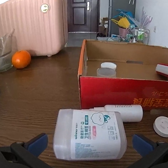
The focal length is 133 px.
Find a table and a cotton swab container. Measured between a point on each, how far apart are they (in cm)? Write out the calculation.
Table: pixel (23, 107), depth ≈ 24.2 cm
Cotton swab container: pixel (89, 135), depth ≈ 14.5 cm
Offset across the image ≈ 13.4 cm
Depth offset = 24.2 - 14.5 = 9.7 cm
Distance = √(offset across the image² + depth offset²) = √(13.4² + 9.7²) = 16.5 cm
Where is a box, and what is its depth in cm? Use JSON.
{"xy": [127, 97], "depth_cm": 21.1}
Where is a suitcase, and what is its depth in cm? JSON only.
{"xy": [29, 24], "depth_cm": 34.4}
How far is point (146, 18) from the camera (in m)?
1.711
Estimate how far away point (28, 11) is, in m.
0.312
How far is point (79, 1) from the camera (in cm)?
350.6
